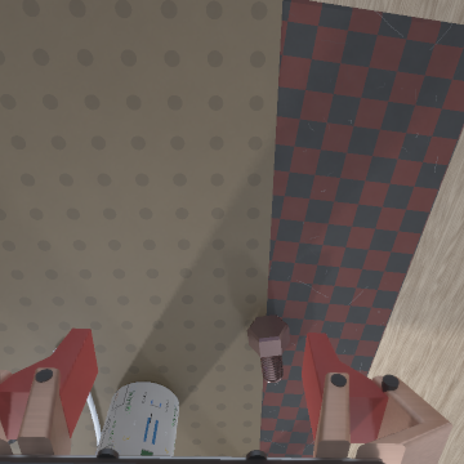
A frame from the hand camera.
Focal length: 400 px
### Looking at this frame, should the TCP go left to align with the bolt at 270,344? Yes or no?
no

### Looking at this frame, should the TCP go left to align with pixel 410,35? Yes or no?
no

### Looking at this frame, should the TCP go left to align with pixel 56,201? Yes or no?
yes

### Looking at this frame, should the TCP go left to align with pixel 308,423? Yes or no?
no

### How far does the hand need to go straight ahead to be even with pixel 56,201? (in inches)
About 4.6 inches.

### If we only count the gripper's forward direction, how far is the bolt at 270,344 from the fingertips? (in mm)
Around 97 millimeters forward.

